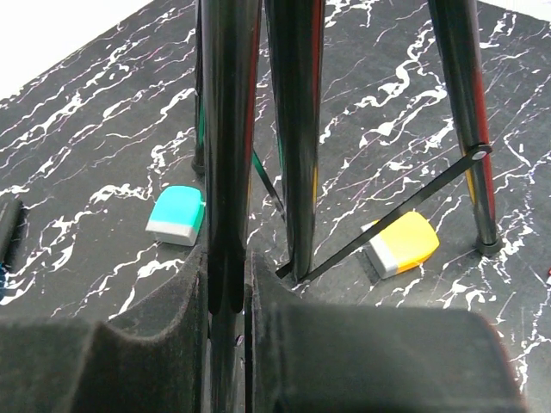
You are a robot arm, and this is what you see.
### How far into the scene is the spot at pixel (39, 138), counting from the camera? [centimetres] Roughly is fine.
43 centimetres.

### With the spot at pixel (522, 325) as zero, what's the depth of the spot at pixel (525, 95)? [centimetres] Roughly is fine.
12 centimetres.

### which is nearer, the spot at pixel (413, 243) or the spot at pixel (45, 40)
The spot at pixel (413, 243).

### I need to know which of the spot at pixel (51, 114) and the spot at pixel (494, 305) is farther from the camera.
The spot at pixel (51, 114).

### Kindly provide the distance between the spot at pixel (494, 305) and the spot at pixel (39, 138). [centimetres] Roughly is fine.
49 centimetres.

### Measure the spot at pixel (525, 95) to the spot at pixel (51, 114), straight line. [centimetres] Roughly is fine.
54 centimetres.

